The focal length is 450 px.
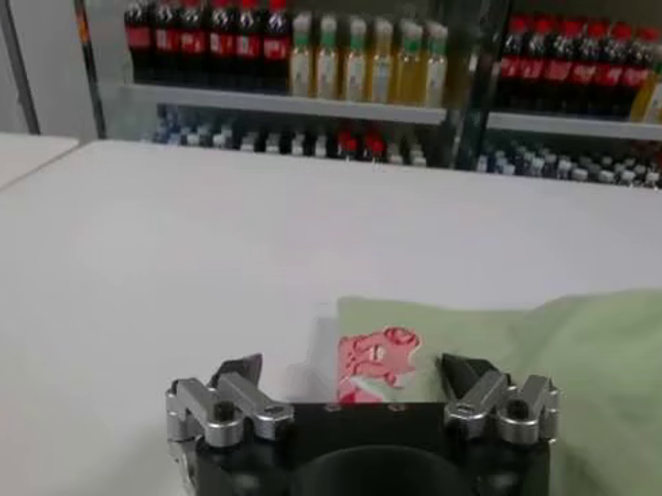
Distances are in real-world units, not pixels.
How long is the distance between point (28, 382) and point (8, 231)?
18.7cm

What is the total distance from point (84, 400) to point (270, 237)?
0.661 ft

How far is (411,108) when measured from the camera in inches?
48.01

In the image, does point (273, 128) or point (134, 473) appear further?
point (273, 128)

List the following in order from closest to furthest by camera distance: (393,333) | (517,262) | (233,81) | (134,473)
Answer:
1. (134,473)
2. (393,333)
3. (517,262)
4. (233,81)

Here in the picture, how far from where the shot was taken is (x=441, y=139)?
1.26 metres

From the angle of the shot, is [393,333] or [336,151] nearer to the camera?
[393,333]

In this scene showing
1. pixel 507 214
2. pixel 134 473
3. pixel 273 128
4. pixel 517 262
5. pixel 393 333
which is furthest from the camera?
pixel 273 128

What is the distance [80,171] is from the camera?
0.48 m

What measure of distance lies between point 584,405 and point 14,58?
219.2 centimetres

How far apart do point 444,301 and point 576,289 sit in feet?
0.39

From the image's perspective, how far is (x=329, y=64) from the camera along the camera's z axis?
1.19m

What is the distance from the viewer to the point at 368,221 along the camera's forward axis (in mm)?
433

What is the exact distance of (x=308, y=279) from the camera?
343 millimetres

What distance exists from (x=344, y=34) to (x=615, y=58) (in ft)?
2.38

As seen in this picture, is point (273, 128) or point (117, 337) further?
point (273, 128)

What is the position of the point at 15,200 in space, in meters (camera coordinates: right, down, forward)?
(-0.295, -0.045, 0.411)

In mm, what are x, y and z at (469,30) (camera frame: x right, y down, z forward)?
(341, -533, 1094)

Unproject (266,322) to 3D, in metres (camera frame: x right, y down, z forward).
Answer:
(-0.043, 0.050, 0.294)

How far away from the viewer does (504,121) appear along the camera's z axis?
48.21 inches

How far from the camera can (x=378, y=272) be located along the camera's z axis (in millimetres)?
359

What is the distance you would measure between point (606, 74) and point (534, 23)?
23.8cm

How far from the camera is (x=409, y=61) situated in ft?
3.92
